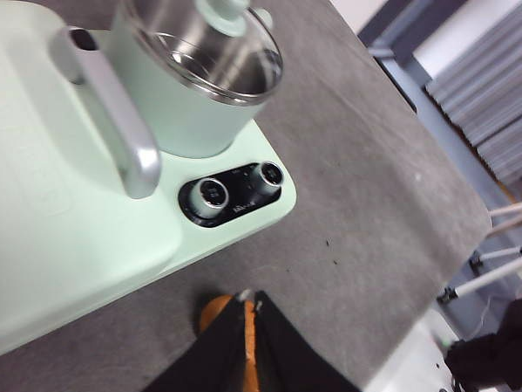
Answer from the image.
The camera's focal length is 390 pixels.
Is the mint-green small steamer near (183, 105) beyond where the jaws end up after a 12 inches advance along their pointing direction? Write 1 for yes and 0 for no.
Answer:
0
Where do I need to move, side to side and up and down, to be pointing at the mint-green small steamer near (183, 105)? Report lengths in inches.
Answer:
2.2 inches left, 1.5 inches up
